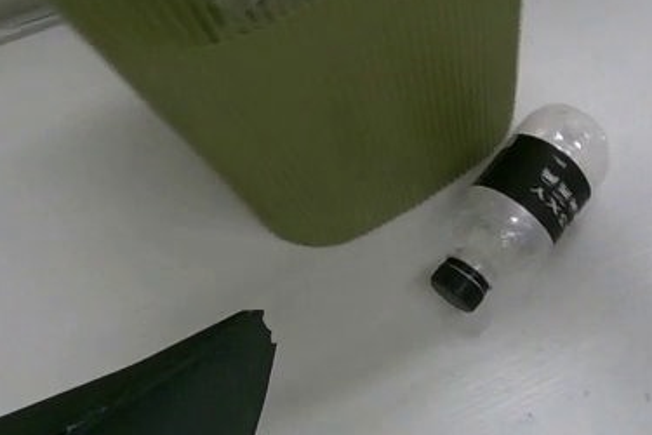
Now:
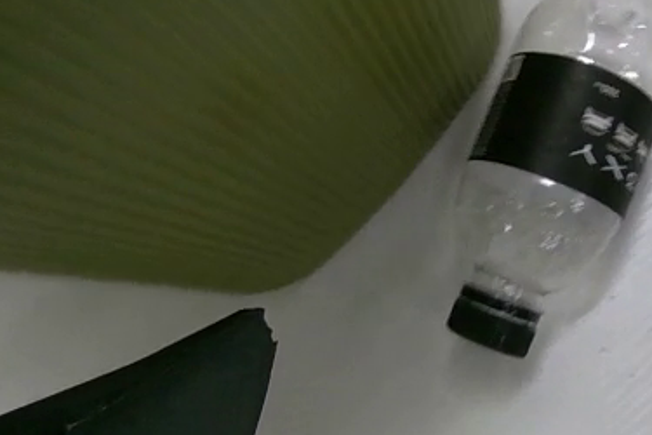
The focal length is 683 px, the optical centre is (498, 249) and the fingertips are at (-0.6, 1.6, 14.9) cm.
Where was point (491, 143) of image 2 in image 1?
[486, 176]
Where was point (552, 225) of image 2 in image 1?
[510, 230]
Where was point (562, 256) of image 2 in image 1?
[512, 251]
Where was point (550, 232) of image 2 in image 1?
[508, 234]
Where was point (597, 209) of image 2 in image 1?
[539, 229]
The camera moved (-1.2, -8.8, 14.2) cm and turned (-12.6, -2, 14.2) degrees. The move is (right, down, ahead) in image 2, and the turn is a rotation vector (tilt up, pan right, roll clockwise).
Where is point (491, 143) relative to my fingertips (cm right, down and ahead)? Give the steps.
In image 1: (486, 176)
Lens distortion: small
Without the rotation = (486, 176) rotated by (12.6, 2, -14.2) degrees = (472, 22)
Disparity in y = 22 − 143 = -121 px
Pixels from centre = 22 − 249 = -227 px
Depth = (focal length × move down − pixels from centre × move ahead) / disparity = (683 × (-8.8) − (-227) × 14.2) / (-121) = (-6010.4 − (-3223.4)) / (-121) = -2787 / (-121) = 23.0 cm
Right of the camera = (x − centre x) × depth / focal length = (491 − 498) × 23.0 / 683 = -0.2 cm
Down from the camera = (y − centre y) × depth / focal length = (143 − 249) × 23.0 / 683 = -3.6 cm
From the fingertips = (right, down, depth) − fingertips = (-0.2, -3.6, 23.0) − (-0.6, 1.6, 14.9) = (0.4, -5.2, 8.1) cm
If I closed now, would that point be between the fingertips? no
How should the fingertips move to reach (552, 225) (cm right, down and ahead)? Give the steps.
In image 1: (510, 230)
Lens distortion: small
Without the rotation = (510, 230) rotated by (12.6, 2, -14.2) degrees = (510, 72)
Disparity in y = 72 − 225 = -153 px
Pixels from centre = 72 − 249 = -177 px
Depth = (focal length × move down − pixels from centre × move ahead) / disparity = (683 × (-8.8) − (-177) × 14.2) / (-153) = (-6010.4 − (-2513.4)) / (-153) = -3497 / (-153) = 22.9 cm
Right of the camera = (x − centre x) × depth / focal length = (552 − 498) × 22.9 / 683 = 1.8 cm
Down from the camera = (y − centre y) × depth / focal length = (225 − 249) × 22.9 / 683 = -0.8 cm
From the fingertips = (right, down, depth) − fingertips = (1.8, -0.8, 22.9) − (-0.6, 1.6, 14.9) = (2.4, -2.4, 8.0) cm
If I closed now, would that point be between the fingertips? no
